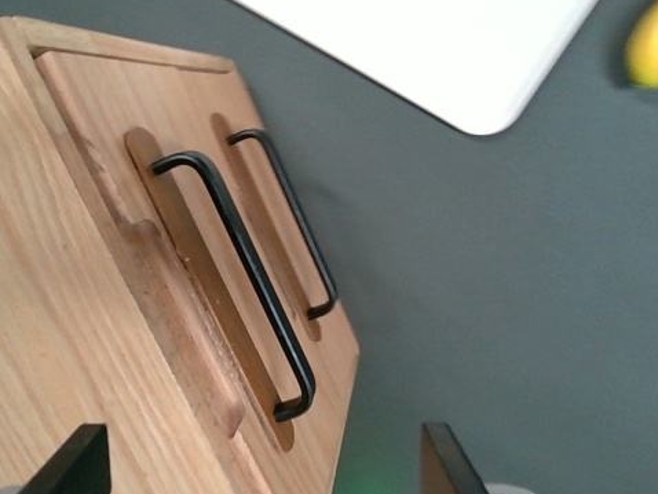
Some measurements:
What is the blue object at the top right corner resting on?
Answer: It's yellow, not blue; it's on a grey surface
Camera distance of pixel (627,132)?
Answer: About 0.50 m
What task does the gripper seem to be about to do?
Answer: Possibly opening a wooden drawer or door
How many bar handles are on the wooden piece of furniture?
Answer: There are two bar handles.
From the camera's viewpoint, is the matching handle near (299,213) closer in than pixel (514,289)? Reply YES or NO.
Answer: YES
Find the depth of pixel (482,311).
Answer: About 0.57 m
